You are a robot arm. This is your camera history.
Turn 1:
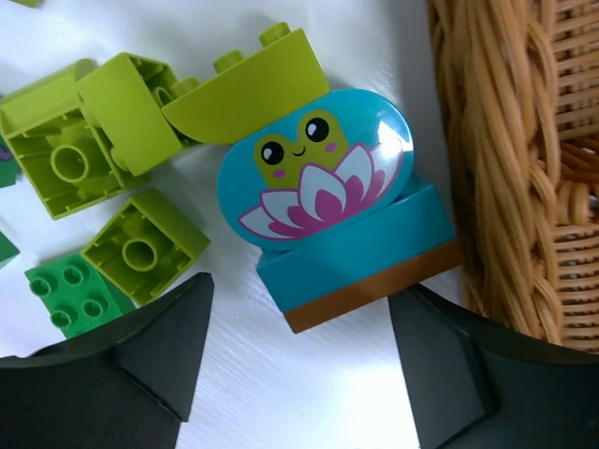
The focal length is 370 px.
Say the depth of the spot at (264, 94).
From where the picture was taken, the spot at (264, 94) is about 4 in away.
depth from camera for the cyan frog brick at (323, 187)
Along the camera's viewing axis, the cyan frog brick at (323, 187) is 4 in out.
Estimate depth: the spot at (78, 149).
Seen from the camera, the spot at (78, 149) lies at a depth of 5 in.
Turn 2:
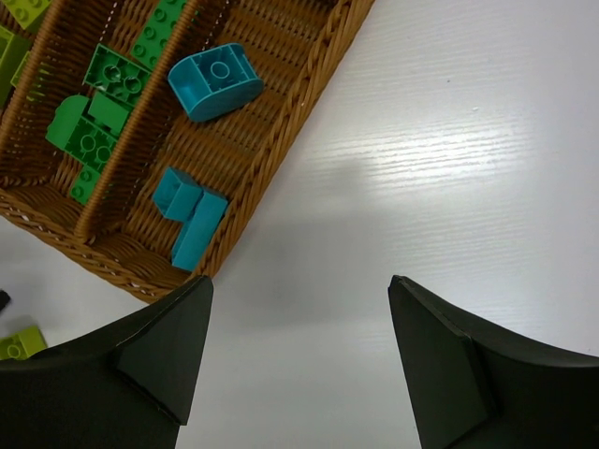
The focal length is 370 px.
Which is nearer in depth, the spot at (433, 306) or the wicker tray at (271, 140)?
Of the wicker tray at (271, 140) and the spot at (433, 306), the one nearer the lens is the spot at (433, 306).
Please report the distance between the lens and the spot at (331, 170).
From the lens, the spot at (331, 170) is about 12 in away.
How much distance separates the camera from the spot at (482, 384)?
Judging by eye, the spot at (482, 384) is 3 in from the camera.
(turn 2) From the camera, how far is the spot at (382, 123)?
Along the camera's viewing axis, the spot at (382, 123) is 12 in out.
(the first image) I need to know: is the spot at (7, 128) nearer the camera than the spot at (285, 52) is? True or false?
false
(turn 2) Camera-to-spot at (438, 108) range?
The photo places the spot at (438, 108) at a depth of 11 in.
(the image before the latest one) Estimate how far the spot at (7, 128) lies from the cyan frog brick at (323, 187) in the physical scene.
distance from the cyan frog brick at (323, 187) to the spot at (7, 128) is roughly 4 in
